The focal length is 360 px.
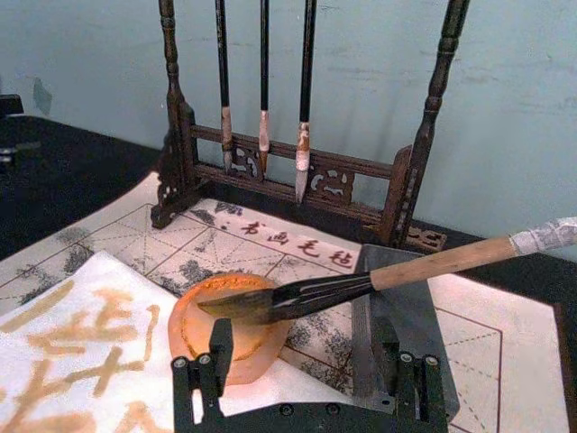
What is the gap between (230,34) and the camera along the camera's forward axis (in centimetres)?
44.9

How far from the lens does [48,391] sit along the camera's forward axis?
0.239m

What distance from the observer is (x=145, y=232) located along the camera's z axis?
0.400m

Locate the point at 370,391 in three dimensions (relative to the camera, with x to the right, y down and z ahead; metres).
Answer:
(0.045, 0.094, 0.189)

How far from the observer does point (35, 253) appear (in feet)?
1.190

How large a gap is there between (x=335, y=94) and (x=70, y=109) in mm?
554

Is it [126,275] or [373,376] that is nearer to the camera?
[373,376]

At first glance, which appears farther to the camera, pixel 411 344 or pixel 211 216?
pixel 211 216

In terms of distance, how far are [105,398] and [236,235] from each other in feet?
0.654

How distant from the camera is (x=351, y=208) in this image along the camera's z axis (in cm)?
33.8

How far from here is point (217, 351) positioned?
0.143 metres

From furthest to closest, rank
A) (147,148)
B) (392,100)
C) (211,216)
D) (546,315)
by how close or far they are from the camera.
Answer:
(147,148) → (211,216) → (392,100) → (546,315)

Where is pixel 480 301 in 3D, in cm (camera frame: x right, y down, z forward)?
(17.4, 7.6, 31.5)

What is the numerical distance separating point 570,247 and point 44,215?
59.5cm

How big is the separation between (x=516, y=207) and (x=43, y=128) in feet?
2.648

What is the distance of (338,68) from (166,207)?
0.823 ft

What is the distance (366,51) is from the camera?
1.247 feet

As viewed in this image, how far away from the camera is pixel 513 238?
192 mm

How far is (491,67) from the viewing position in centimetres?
33.2

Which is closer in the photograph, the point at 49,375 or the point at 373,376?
the point at 373,376

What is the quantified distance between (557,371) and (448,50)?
245 mm

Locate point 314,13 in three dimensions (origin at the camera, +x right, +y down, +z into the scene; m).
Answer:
(0.021, -0.152, 0.263)

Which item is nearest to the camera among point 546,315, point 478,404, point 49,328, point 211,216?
point 478,404
